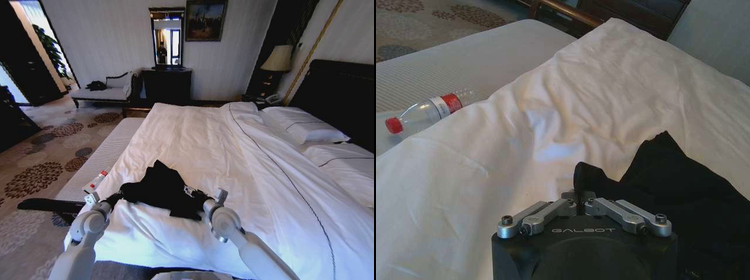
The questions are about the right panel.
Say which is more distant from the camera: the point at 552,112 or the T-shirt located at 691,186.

the point at 552,112

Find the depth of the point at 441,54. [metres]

about 0.791 m

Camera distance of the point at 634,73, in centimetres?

about 76.3 cm

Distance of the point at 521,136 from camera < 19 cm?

no

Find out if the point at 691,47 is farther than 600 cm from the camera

no

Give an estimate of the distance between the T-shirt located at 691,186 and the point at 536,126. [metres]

about 0.255 m

